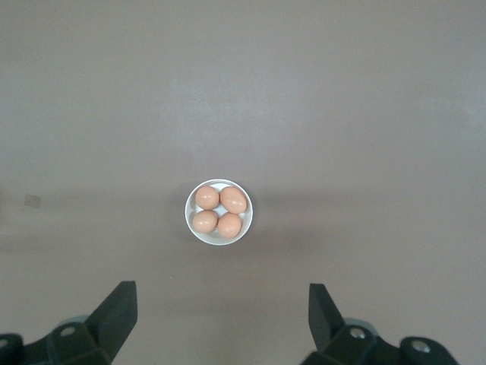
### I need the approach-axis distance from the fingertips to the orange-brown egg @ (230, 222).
about 356 millimetres

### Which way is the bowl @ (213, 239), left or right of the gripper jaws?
left

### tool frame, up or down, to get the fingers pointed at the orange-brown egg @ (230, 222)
down

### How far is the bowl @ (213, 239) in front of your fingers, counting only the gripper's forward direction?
about 360 millimetres

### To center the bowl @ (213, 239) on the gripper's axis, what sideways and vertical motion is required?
42 millimetres to the left; 82 millimetres down

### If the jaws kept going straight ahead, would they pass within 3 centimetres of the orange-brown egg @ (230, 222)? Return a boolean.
false

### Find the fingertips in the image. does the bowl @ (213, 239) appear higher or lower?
higher

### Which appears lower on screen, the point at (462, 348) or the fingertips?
the point at (462, 348)

